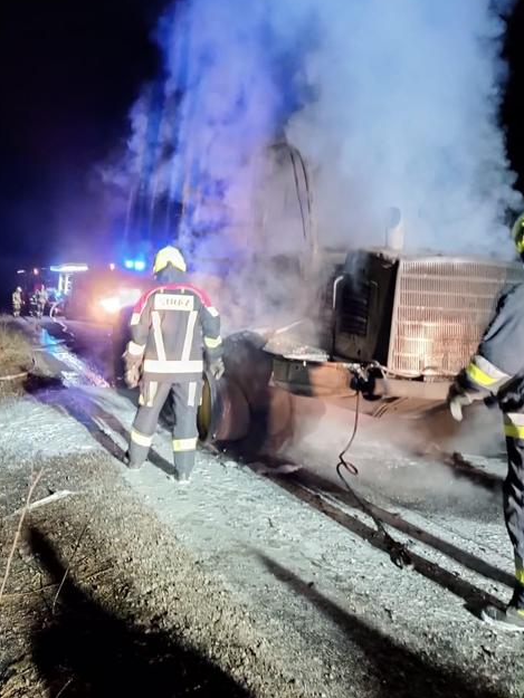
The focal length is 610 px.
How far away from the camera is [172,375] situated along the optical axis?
5.09 metres

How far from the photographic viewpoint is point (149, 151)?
11.4 metres

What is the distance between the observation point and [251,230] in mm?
6964

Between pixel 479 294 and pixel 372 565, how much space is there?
2789mm

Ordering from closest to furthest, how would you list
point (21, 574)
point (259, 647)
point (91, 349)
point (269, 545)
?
1. point (259, 647)
2. point (21, 574)
3. point (269, 545)
4. point (91, 349)

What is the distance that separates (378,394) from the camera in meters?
5.21

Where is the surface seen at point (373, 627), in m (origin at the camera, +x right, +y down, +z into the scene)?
(0.53, 1.32, 2.97)

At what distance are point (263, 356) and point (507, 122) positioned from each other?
41.2 feet

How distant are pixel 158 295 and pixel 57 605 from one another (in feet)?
8.94

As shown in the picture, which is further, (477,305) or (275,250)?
(275,250)

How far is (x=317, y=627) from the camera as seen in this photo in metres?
2.91

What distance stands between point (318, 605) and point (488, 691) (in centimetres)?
85

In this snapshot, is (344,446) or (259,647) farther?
(344,446)

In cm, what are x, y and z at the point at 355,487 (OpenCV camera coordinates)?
(77, 113, 511)

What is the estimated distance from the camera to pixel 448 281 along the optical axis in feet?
17.6

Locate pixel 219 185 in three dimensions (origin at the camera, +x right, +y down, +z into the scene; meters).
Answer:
(-0.53, -2.04, 7.56)

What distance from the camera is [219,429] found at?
6.07m

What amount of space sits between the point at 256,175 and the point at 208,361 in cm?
250

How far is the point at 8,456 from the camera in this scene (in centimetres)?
537

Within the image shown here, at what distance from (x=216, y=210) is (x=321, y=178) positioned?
1.56 metres

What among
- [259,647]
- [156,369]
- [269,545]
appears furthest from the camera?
[156,369]

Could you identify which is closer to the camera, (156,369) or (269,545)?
(269,545)

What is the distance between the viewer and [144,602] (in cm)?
298
